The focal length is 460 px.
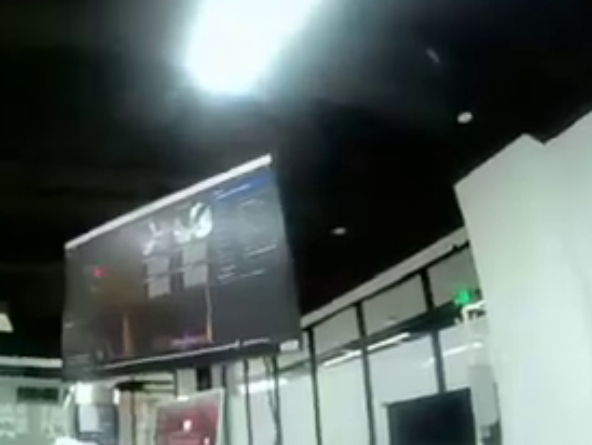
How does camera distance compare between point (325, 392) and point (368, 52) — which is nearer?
point (368, 52)

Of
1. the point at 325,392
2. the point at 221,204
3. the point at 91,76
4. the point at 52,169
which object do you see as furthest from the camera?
the point at 325,392

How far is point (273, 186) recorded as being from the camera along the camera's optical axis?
80.6 cm

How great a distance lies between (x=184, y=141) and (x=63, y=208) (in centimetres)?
105.1

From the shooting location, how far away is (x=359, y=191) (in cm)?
318.0

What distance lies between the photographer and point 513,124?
2.641 m

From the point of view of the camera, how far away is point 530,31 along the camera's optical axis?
2.016 meters

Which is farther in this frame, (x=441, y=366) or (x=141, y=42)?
(x=441, y=366)

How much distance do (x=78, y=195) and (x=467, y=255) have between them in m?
3.138

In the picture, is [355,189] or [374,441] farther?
[374,441]

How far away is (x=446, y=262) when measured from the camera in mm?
4038

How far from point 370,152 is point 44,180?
6.718ft

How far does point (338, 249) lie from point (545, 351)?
6.610 ft

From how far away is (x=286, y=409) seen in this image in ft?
17.835

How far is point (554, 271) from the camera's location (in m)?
2.426

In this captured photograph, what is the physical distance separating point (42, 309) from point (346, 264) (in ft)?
10.185

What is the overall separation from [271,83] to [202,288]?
166.4 centimetres

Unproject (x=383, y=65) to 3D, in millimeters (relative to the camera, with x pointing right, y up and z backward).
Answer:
(471, 800, -2230)

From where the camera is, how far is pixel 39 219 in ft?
9.366

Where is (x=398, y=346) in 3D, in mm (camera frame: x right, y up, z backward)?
(1049, -1190, -4358)

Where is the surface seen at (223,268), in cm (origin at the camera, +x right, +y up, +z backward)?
(-12.7, -8.2, -79.7)

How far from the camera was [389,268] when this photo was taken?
4384mm

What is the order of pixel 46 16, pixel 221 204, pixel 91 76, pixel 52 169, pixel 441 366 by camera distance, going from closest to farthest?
pixel 221 204 < pixel 46 16 < pixel 91 76 < pixel 52 169 < pixel 441 366
